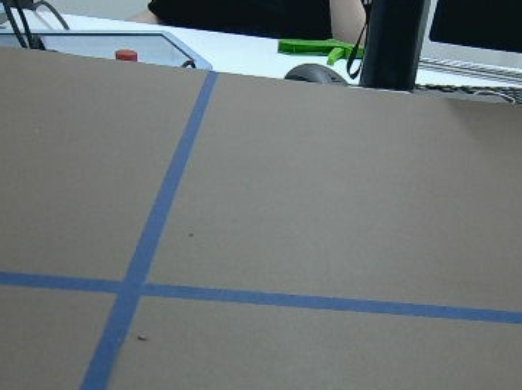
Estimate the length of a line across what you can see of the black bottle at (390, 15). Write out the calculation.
Real span ≈ 6.6 cm
Edges: (370, 12), (425, 22)
Apparent span = sqrt((425 - 370)^2 + (22 - 12)^2) = 56 px
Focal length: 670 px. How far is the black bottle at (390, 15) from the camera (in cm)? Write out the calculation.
Depth = focal length * real span / apparent span = 670 * 6.6 / 56 = 79.0 cm
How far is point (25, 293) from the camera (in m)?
0.302
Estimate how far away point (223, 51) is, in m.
1.085
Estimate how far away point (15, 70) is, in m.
0.592
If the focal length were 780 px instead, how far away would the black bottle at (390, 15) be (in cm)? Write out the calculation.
Depth = focal length * real span / apparent span = 780 * 6.6 / 56 = 91.9 cm
